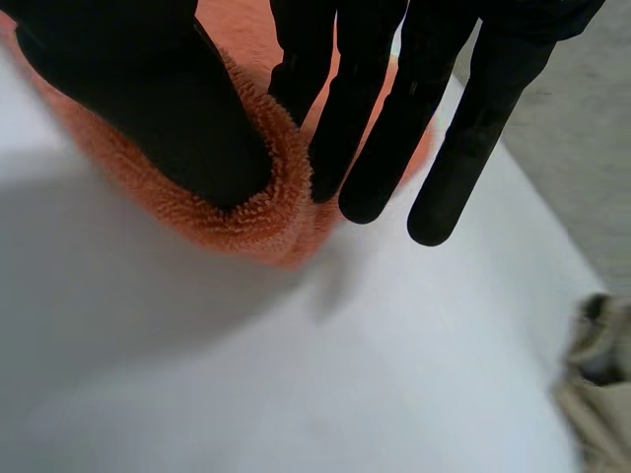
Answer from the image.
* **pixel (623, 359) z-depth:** 26.7 centimetres
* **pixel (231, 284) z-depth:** 14.1 centimetres
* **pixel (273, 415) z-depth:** 12.6 centimetres
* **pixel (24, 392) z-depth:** 9.0 centimetres
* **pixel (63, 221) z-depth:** 11.3 centimetres
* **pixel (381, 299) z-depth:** 19.3 centimetres
